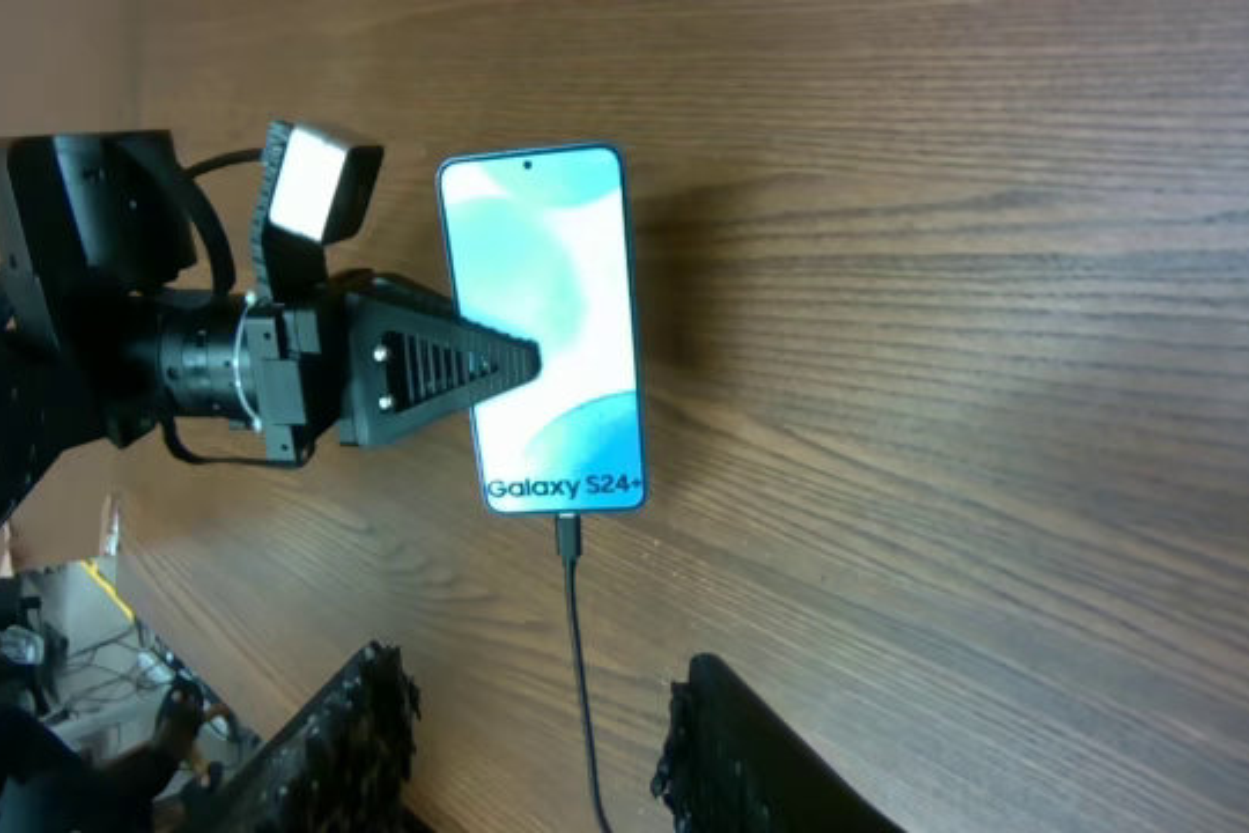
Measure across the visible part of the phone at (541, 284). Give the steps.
Physical size ≈ 15.1 cm
Edges: (527, 151), (565, 510)
Size in pixels = √((565 − 527)² + (510 − 151)²) = 361 px
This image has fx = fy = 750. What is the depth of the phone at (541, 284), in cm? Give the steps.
Distance from the camera = focal length × physical size ÷ size in pixels = 750 × 15.1 ÷ 361 = 31.4 cm
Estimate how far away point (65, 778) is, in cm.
177.4
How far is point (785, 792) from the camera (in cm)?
6.0
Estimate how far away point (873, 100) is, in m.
0.335
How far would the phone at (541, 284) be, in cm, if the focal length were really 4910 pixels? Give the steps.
Distance from the camera = focal length × physical size ÷ size in pixels = 4910 × 15.1 ÷ 361 = 205.4 cm
